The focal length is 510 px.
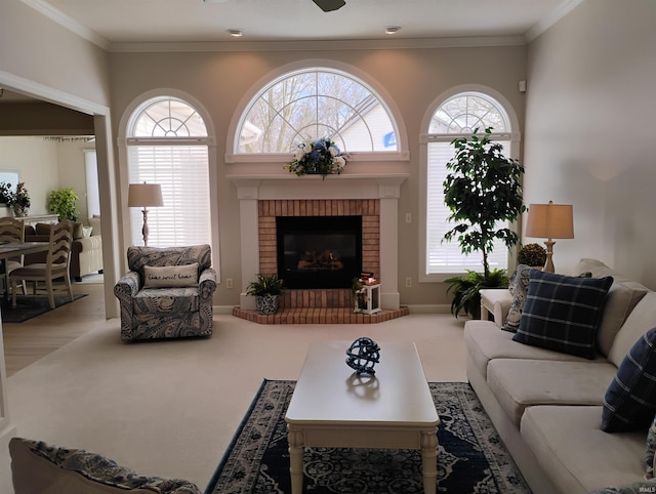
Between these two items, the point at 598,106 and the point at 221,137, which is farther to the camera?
the point at 221,137

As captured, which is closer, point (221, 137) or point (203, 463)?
point (203, 463)

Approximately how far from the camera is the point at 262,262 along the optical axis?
19.5 feet

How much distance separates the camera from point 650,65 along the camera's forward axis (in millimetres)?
3289

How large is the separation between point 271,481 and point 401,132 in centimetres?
414

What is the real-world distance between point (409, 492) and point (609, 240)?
8.15ft

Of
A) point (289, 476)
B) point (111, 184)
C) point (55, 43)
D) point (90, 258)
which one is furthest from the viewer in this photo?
point (90, 258)

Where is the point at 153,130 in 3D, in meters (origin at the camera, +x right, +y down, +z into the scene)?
(-2.01, -1.34, 5.91)

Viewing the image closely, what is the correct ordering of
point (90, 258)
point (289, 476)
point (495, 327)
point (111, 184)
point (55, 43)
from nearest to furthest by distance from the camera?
point (289, 476), point (495, 327), point (55, 43), point (111, 184), point (90, 258)

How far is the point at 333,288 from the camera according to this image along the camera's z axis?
593cm

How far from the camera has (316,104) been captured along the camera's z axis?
19.2ft

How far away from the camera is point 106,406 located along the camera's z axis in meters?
3.47

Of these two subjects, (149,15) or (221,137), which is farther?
(221,137)

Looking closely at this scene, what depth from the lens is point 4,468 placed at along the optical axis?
2.71m

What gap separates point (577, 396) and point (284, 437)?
63.1 inches

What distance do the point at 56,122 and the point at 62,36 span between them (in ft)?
5.96

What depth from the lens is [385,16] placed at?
191 inches

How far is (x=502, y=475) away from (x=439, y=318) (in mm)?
3165

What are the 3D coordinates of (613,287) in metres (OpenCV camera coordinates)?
(1.65, 0.23, 2.96)

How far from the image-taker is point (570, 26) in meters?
4.45

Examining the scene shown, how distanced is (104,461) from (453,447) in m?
2.34

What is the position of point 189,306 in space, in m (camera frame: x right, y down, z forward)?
(-1.32, 0.57, 4.86)

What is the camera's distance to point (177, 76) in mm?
5711
